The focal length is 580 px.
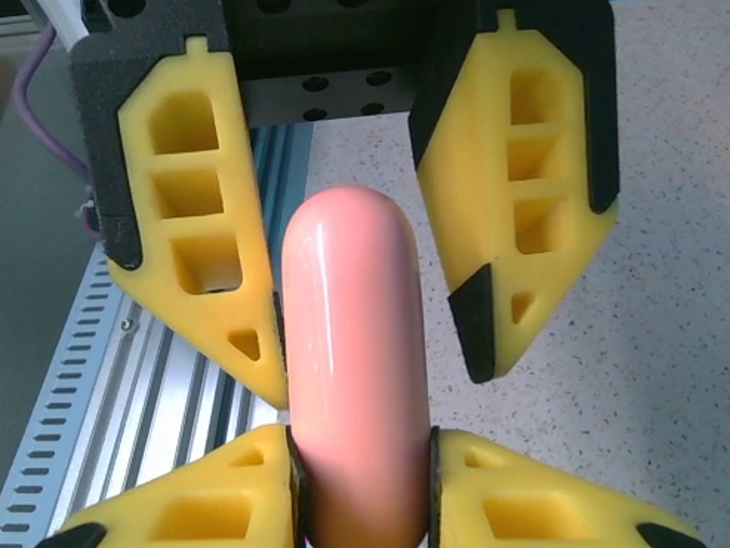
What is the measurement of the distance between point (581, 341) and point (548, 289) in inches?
11.60

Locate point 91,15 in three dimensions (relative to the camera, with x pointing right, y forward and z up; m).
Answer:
(-0.055, 0.112, 0.052)

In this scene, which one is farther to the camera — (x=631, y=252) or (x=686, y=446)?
(x=631, y=252)

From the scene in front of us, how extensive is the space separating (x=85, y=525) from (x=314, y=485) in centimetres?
2.9

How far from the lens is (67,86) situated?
60.9 cm

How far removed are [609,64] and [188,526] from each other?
99mm

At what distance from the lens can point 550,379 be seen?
363 millimetres

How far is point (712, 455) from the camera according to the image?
32.7cm

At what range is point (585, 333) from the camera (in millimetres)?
378

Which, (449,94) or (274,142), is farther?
(274,142)

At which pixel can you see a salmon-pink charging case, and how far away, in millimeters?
(354, 360), 80 millimeters

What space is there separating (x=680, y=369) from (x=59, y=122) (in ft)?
1.923

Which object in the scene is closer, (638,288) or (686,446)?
(686,446)

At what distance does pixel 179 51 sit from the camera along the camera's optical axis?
9.1 centimetres

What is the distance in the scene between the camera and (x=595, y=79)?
0.102 metres

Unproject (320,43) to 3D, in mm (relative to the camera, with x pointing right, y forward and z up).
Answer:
(-10, 128, 52)

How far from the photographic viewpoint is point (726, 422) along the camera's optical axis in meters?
0.335

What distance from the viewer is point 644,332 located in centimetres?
37.4
